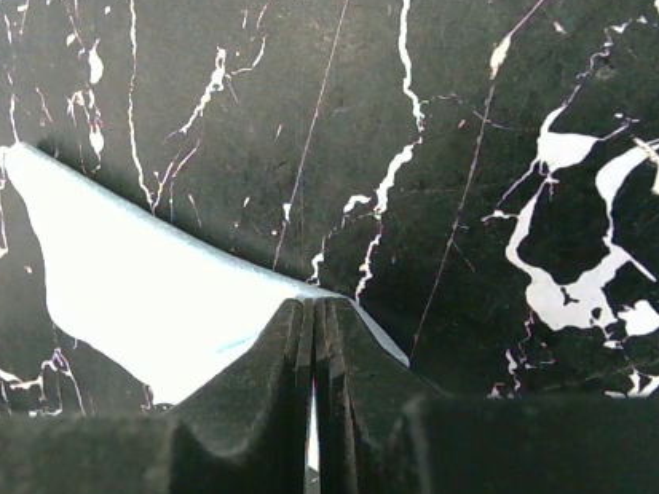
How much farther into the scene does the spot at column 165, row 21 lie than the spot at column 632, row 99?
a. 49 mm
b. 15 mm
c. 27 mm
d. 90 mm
a
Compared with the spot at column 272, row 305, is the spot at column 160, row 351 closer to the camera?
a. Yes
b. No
b
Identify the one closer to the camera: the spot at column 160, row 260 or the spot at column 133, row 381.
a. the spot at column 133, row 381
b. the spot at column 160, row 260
b
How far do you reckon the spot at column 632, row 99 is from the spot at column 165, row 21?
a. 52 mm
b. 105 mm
b
